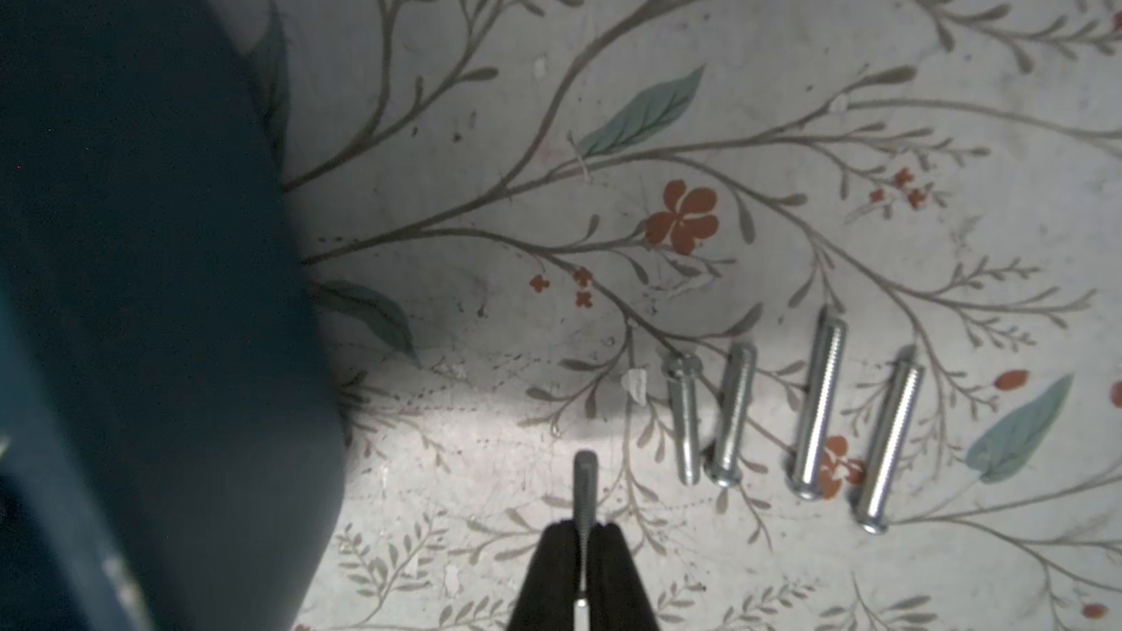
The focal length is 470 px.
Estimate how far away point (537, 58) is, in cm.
9.5
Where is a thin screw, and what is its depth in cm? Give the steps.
Position in the image: (828, 348)
Opposite edges: (802, 498), (831, 309)
Span in pixels = √((831 - 802)² + (498 - 309)²) = 191 px
Actual span ≈ 4.6 cm
Distance = focal length · actual span / span in pixels = 470 · 4.6 / 191 = 11.3 cm
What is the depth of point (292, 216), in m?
0.10
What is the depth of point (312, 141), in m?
0.10
